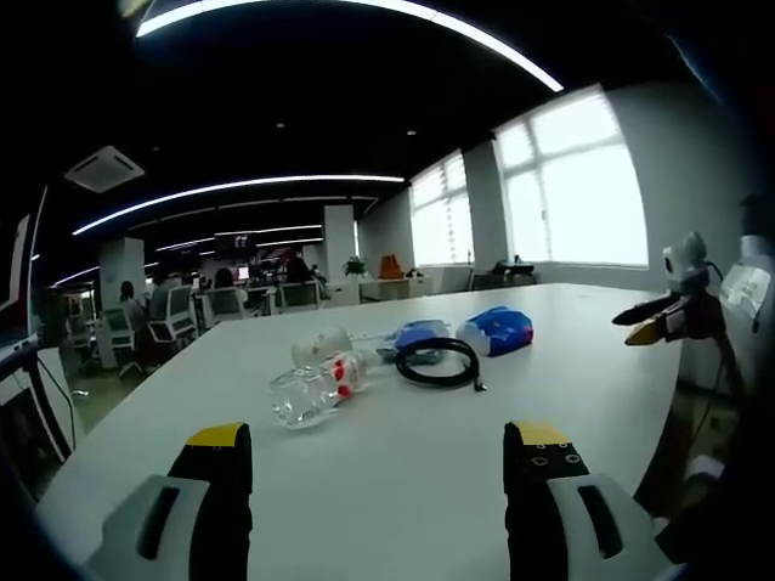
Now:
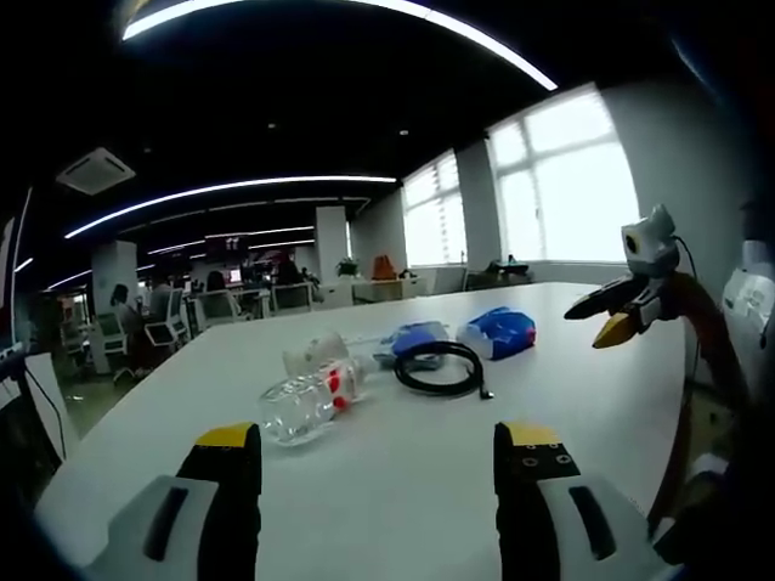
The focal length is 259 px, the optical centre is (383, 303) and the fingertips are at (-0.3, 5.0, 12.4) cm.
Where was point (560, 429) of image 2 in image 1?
[562, 426]
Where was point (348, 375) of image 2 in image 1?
[352, 366]
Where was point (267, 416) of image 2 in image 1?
[277, 400]
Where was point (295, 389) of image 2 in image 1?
[303, 377]
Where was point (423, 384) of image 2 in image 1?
[422, 377]
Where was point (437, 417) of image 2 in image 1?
[436, 408]
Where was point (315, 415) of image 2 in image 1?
[321, 400]
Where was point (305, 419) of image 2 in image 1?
[312, 405]
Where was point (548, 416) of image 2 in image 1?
[540, 409]
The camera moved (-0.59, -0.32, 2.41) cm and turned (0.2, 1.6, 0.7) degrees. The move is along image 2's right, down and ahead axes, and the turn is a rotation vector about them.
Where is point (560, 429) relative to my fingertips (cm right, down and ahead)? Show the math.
In image 1: (562, 426)
Lens distortion: too large to triangulate
Depth ≈ 18.6 cm
Right of the camera ≈ 17.3 cm
Down from the camera ≈ 12.3 cm
Offset = (right, down, depth) − fingertips = (17.3, 12.3, 18.6) − (-0.3, 5.0, 12.4) = (17.6, 7.3, 6.2) cm
Would closing now pinch that exact spot? no
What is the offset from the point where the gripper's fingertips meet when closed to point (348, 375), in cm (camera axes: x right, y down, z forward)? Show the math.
In image 1: (352, 366)
Lens distortion: small
With the camera's turn undone = (352, 366) rotated by (-0.2, -1.6, -0.7) degrees = (345, 368)
Shift in y = 368 − 375 = -7 px, too small to triangulate
Depth ≈ 29.1 cm
Right of the camera ≈ -4.1 cm
Down from the camera ≈ 8.3 cm
Offset = (right, down, depth) − fingertips = (-4.1, 8.3, 29.1) − (-0.3, 5.0, 12.4) = (-3.8, 3.3, 16.7) cm
Would closing now pinch that exact spot? no
